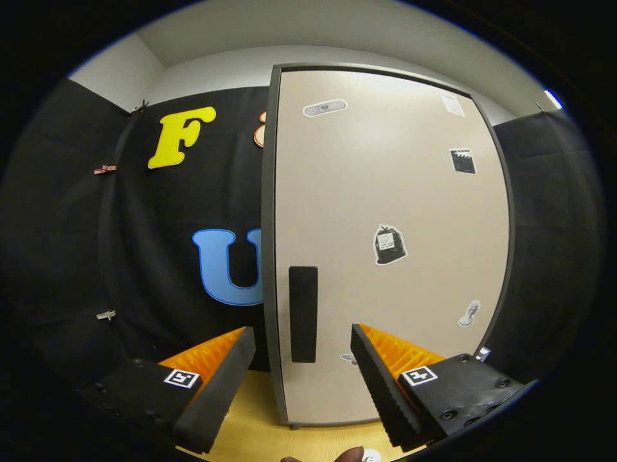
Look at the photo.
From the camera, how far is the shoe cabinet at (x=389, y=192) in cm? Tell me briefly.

23.2cm, roughly.

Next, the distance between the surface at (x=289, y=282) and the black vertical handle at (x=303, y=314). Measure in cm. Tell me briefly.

I get 5.0cm.

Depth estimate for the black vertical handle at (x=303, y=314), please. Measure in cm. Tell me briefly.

It's roughly 23.6cm from the lens.

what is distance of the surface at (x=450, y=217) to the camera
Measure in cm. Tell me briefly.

Depth: 22.5cm.

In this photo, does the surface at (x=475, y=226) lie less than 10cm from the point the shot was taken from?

No

